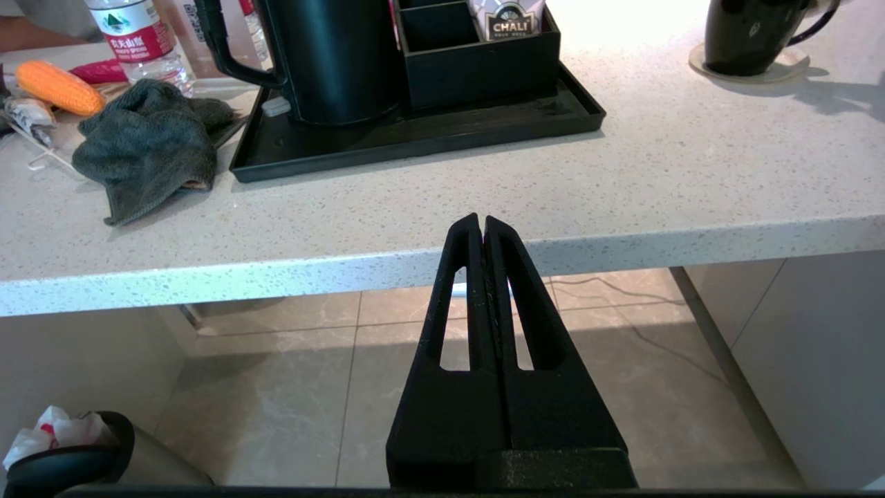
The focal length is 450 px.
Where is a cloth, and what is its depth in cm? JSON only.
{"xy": [155, 135], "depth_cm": 44.3}
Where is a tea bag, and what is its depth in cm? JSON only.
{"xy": [520, 23], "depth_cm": 47.7}
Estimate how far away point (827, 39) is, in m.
0.520
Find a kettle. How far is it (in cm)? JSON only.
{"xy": [336, 75], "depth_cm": 44.4}
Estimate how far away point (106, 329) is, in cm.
108.6
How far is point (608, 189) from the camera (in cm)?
37.0
